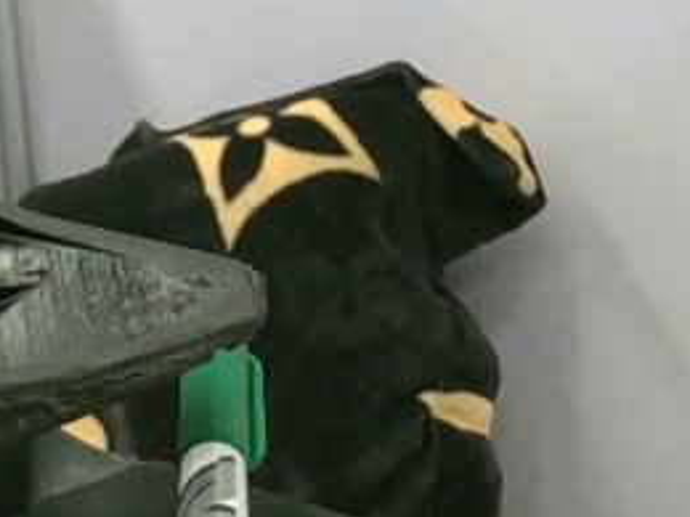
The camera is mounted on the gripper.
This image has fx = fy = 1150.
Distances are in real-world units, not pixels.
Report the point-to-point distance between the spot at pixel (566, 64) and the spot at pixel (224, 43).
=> 26.2 cm
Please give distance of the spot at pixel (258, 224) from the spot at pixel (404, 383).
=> 13.0 cm
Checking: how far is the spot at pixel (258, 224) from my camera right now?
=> 68.1 cm
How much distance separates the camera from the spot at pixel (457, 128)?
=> 69.9 cm
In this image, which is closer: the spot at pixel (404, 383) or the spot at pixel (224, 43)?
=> the spot at pixel (404, 383)
